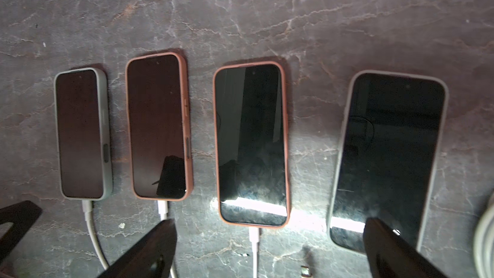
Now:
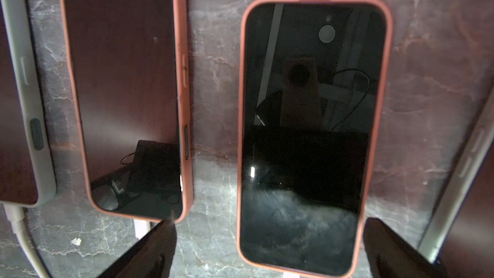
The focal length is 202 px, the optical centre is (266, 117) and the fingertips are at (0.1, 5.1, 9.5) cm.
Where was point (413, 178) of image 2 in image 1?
[318, 156]
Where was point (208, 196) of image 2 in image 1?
[201, 183]
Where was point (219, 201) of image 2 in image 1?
[209, 185]
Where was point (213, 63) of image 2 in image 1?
[201, 102]
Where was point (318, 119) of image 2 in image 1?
[262, 126]
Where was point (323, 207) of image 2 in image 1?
[264, 178]
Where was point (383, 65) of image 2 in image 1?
[282, 95]
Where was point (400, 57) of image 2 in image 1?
[297, 87]
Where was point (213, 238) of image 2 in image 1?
[206, 212]
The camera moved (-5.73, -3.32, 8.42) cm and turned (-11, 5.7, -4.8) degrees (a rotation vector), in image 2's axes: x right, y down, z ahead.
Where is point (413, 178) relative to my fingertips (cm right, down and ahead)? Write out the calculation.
In image 1: (318, 156)
Lens distortion: small
Without the rotation = (318, 156) rotated by (11, -5.7, 4.8) degrees = (295, 120)
Shift in x = 295 - 413 = -118 px
Pixels from centre = 295 - 266 = 29 px
Depth = (focal length · move right - pixels from centre · move ahead) / shift = (202 · (-5.73) - 29 · 8.42) / (-118) = (-1157.46 - 244.18) / (-118) = -1401.64 / (-118) = 11.9 cm
Right of the camera ≈ 8.7 cm
Down from the camera ≈ 3.4 cm
From the fingertips = (right, down, depth) - fingertips = (8.7, 3.4, 11.9) - (0.1, 5.1, 9.5) = (8.6, -1.7, 2.4) cm
Between the fingers? no
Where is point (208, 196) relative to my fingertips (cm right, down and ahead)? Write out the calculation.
In image 1: (201, 183)
Lens distortion: small
Without the rotation = (201, 183) rotated by (11, -5.7, 4.8) degrees = (177, 137)
Shift in y = 137 - 196 = -59 px
Pixels from centre = 137 - 117 = 20 px
Depth = (focal length · move down - pixels from centre · move ahead) / shift = (202 · (-3.32) - 20 · 8.42) / (-59) = (-670.64 - 168.4) / (-59) = -839.04 / (-59) = 14.2 cm
Right of the camera ≈ -4.1 cm
Down from the camera ≈ 5.2 cm
From the fingertips = (right, down, depth) - fingertips = (-4.1, 5.2, 14.2) - (0.1, 5.1, 9.5) = (-4.2, 0.1, 4.7) cm
Between the fingers? no
